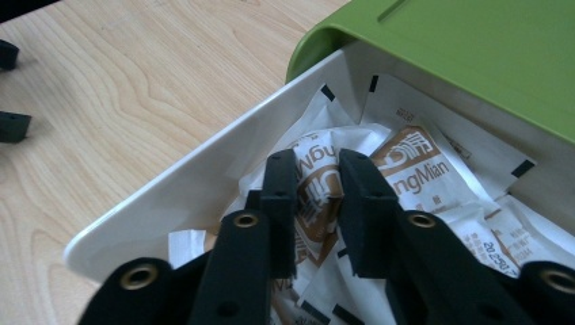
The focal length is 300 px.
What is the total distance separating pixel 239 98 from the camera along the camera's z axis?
254 mm

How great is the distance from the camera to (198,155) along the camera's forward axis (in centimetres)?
8.9

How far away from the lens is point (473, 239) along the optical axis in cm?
8.1

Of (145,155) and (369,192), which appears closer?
(369,192)

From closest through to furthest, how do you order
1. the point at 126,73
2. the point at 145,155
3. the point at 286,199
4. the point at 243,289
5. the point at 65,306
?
the point at 243,289 < the point at 286,199 < the point at 65,306 < the point at 145,155 < the point at 126,73

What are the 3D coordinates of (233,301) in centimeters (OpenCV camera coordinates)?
(-0.9, 2.3, 4.9)

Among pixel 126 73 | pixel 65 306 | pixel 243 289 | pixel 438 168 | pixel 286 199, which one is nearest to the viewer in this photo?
pixel 243 289

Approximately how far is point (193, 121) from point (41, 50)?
188mm

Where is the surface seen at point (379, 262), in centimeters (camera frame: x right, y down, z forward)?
(2.3, 2.6, 7.5)

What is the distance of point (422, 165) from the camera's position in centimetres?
9.3

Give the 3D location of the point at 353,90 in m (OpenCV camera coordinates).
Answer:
(0.029, -0.032, 0.130)

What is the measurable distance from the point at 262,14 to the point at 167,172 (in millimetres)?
287

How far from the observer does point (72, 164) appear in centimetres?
21.8

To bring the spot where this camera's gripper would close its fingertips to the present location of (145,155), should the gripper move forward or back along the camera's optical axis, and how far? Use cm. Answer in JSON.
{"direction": "forward", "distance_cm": 11.0}

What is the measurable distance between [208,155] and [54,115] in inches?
9.02

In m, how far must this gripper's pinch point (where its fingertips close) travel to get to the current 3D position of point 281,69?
0.185

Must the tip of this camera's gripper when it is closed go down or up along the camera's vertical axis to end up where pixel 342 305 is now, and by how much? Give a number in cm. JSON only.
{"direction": "down", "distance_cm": 3.2}

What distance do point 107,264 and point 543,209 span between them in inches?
5.75

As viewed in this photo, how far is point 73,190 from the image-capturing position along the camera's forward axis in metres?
0.207

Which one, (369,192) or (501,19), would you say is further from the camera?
(501,19)

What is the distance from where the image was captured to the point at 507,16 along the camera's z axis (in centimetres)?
10.7

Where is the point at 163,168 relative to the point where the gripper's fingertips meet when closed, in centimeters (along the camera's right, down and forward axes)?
(-10.0, -0.2, 10.4)

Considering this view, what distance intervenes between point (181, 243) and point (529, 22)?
141mm

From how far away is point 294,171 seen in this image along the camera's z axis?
0.086 meters

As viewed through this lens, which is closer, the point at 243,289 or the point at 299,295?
the point at 243,289

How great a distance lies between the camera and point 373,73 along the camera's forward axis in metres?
0.128
